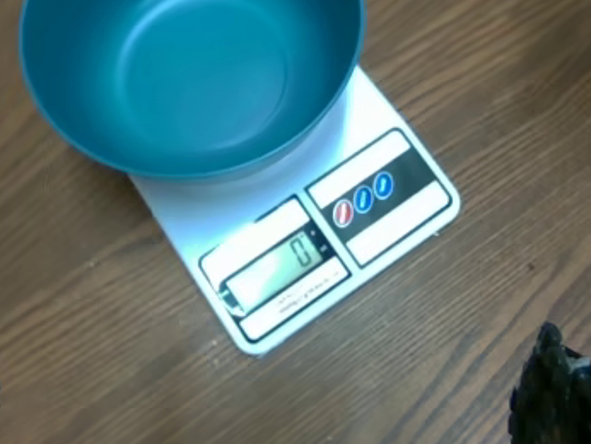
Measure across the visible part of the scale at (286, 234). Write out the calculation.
True span ≈ 15.2 cm
Opposite edges: (190, 270), (411, 128)
Span in pixels = √((411 - 190)² + (270 - 128)²) = 263 px
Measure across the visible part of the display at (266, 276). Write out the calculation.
True span ≈ 5.8 cm
Opposite edges: (228, 303), (314, 244)
Span in pixels = √((314 - 228)² + (303 - 244)²) = 104 px
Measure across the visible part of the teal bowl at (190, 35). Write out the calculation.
True span ≈ 16.5 cm
Opposite edges: (21, 27), (362, 27)
Span in pixels = 362 - 21 = 341 px
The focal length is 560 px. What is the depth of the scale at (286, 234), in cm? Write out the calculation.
Distance from the camera = focal length · true span / span in pixels = 560 · 15.2 / 263 = 32.4 cm
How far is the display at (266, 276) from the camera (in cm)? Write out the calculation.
Distance from the camera = focal length · true span / span in pixels = 560 · 5.8 / 104 = 31.2 cm
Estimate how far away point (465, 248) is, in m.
0.324
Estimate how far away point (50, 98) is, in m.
0.268
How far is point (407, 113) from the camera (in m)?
0.353
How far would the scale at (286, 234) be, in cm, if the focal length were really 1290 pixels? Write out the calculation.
Distance from the camera = focal length · true span / span in pixels = 1290 · 15.2 / 263 = 74.6 cm
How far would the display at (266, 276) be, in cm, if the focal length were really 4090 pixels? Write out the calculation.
Distance from the camera = focal length · true span / span in pixels = 4090 · 5.8 / 104 = 228.1 cm
